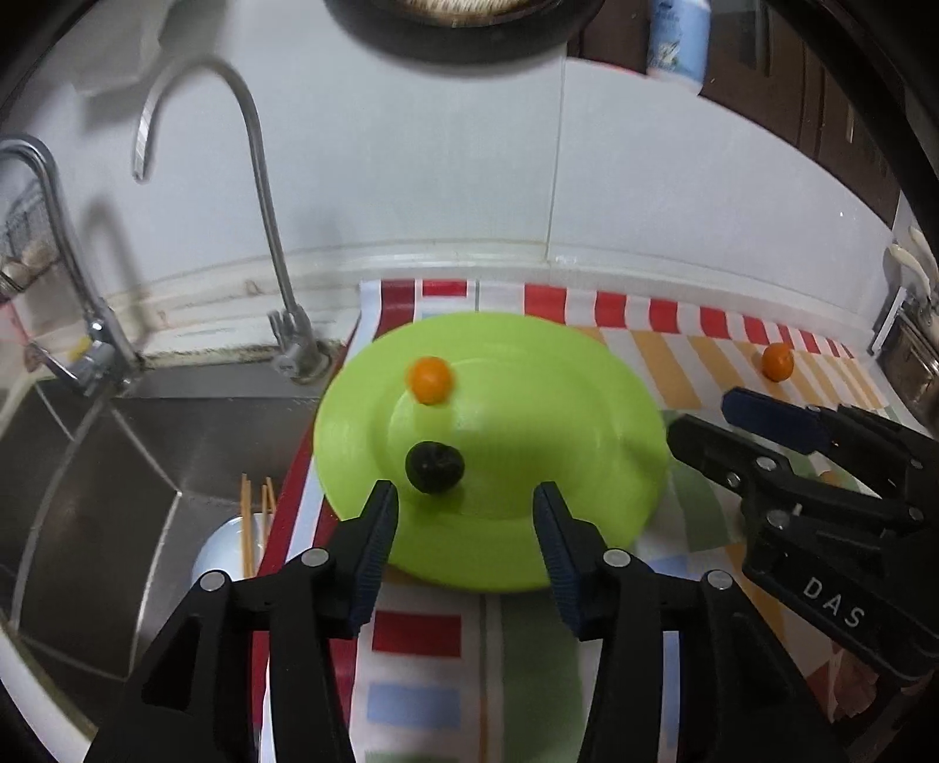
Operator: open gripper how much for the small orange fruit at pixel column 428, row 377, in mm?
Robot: Approximately 30 millimetres
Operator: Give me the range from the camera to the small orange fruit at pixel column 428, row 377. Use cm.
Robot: Approximately 22.6 centimetres
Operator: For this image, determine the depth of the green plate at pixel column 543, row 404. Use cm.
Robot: Approximately 24.2 centimetres
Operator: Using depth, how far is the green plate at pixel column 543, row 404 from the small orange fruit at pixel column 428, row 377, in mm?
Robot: Approximately 79 millimetres
